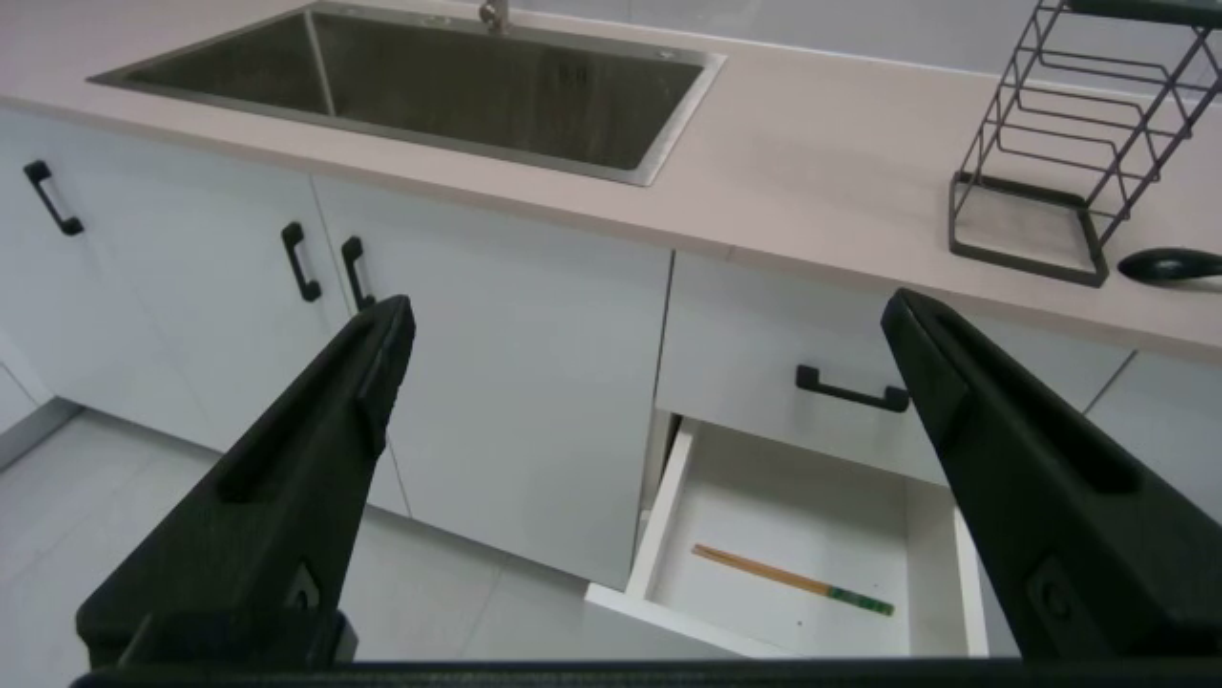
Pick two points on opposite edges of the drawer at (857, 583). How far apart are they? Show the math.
True size ~ 32.6 cm
Edge pixels: (648, 527), (982, 617)
Size in pixels = sqrt((982 - 648)**2 + (617 - 527)**2) = 346 px
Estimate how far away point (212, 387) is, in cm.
96.0
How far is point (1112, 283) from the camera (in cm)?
51.7
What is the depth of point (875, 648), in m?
0.696
